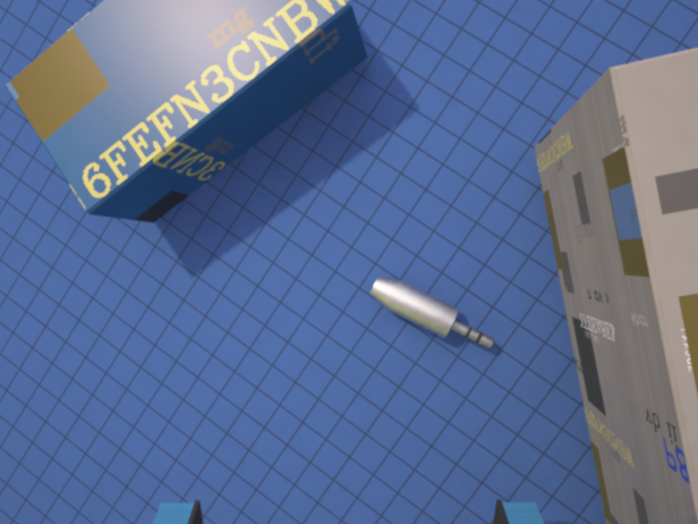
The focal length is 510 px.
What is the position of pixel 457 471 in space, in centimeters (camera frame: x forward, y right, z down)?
(16.4, 3.5, 6.7)

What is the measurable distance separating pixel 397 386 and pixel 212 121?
0.324ft

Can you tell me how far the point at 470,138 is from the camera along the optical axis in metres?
0.16

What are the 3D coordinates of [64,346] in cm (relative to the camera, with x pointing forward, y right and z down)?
(18.5, -10.3, 3.1)

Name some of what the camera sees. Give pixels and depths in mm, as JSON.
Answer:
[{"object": "box", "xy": [178, 87], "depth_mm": 139}, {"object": "plug", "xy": [424, 310], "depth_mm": 155}]

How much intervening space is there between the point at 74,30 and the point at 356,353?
12.6 centimetres

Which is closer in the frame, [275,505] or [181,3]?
[181,3]

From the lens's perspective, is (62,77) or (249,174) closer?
(62,77)

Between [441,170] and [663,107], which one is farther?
[441,170]

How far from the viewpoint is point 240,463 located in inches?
6.90

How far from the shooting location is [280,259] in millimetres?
173

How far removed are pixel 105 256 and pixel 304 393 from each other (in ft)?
0.28

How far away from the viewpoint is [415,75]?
0.542 feet

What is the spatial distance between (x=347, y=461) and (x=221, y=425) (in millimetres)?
45

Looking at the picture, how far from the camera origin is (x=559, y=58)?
0.520ft

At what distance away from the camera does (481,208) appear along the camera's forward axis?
0.533 ft

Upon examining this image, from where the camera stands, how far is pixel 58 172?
0.18 m

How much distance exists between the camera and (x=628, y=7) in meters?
0.15
